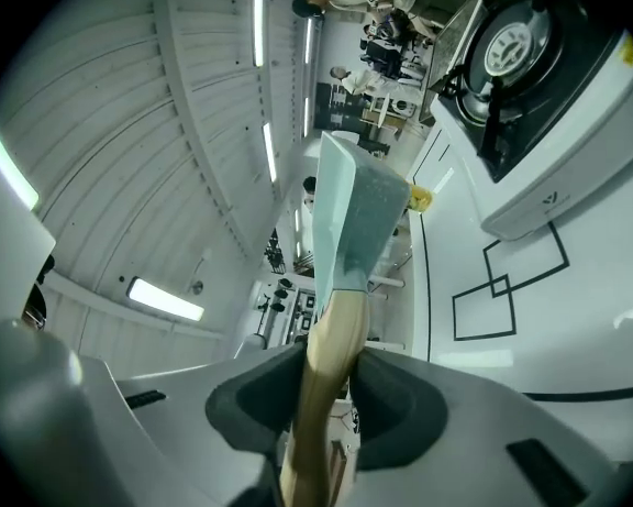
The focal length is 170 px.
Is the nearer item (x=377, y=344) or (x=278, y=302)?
(x=377, y=344)

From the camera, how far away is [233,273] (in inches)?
139.83

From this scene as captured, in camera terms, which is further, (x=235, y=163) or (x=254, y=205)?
(x=254, y=205)

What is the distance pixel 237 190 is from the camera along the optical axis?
305.9 cm

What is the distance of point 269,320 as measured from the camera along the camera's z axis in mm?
3058

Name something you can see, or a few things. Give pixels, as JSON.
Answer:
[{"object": "handle", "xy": [326, 343]}, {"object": "pan", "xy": [352, 217]}, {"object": "stove", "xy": [533, 63]}]

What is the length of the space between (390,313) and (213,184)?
3.206 meters

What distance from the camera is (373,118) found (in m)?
2.904

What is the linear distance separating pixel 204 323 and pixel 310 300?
2.101m

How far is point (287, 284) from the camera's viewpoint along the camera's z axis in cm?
328.1

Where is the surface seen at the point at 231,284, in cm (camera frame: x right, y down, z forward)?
(-192.2, 67.2, 350.1)

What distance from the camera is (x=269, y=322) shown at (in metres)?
3.068

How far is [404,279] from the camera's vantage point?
1.964 metres

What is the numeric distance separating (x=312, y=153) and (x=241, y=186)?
2.386 meters

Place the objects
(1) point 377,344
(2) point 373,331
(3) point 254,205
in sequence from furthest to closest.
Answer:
1. (3) point 254,205
2. (2) point 373,331
3. (1) point 377,344

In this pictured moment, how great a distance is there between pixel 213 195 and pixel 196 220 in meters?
0.509

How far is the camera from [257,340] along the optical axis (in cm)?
18.4

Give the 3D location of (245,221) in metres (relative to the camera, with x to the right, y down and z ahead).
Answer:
(-1.613, -0.733, 3.638)
